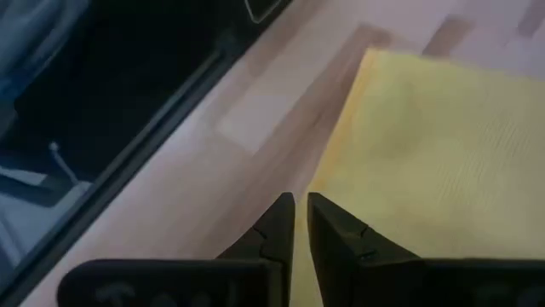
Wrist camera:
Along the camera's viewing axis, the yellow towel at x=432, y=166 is 12.4 centimeters out.
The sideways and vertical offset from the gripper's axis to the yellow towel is 6.1 centimeters to the right and 0.7 centimeters up.
